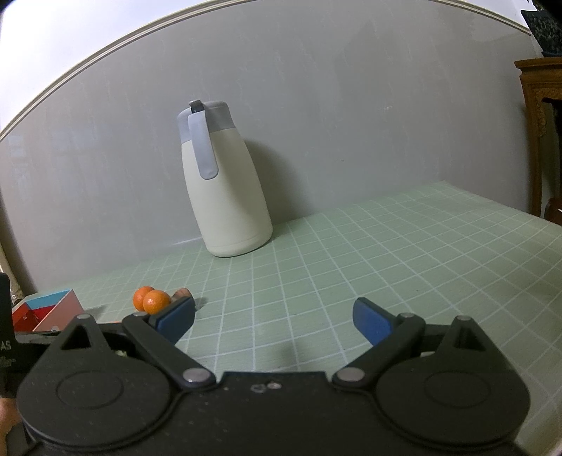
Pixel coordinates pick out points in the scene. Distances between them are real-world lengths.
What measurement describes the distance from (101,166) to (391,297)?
2.045 ft

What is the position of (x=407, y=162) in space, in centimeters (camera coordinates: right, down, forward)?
(30.4, -17.3, 52.1)

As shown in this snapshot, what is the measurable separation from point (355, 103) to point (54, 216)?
803 millimetres

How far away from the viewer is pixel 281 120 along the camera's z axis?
48.9 centimetres

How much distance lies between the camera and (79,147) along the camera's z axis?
47.7cm

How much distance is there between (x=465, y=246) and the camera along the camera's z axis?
0.266 m

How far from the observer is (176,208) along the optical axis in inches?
21.09

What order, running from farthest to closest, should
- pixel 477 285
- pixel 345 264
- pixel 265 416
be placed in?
pixel 345 264, pixel 477 285, pixel 265 416

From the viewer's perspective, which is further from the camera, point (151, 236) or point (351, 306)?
point (151, 236)

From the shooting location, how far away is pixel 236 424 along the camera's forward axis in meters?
0.041

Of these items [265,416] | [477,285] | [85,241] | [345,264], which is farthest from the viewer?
[85,241]

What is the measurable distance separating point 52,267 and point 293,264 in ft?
2.369

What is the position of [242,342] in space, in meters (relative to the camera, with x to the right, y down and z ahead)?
(-0.030, 0.099, 0.234)

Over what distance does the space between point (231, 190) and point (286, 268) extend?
0.150m

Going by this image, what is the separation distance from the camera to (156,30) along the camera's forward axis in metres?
0.404

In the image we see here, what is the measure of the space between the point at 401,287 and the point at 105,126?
25.24 inches

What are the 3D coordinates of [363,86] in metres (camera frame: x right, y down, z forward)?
(0.191, -0.325, 0.467)

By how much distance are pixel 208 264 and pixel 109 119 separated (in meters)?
0.413

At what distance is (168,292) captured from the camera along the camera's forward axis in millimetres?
375

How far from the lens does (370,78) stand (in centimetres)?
46.1

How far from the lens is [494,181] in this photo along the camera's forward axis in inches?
21.12

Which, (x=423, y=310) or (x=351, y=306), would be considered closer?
(x=423, y=310)

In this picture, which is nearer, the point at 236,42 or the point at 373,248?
the point at 373,248
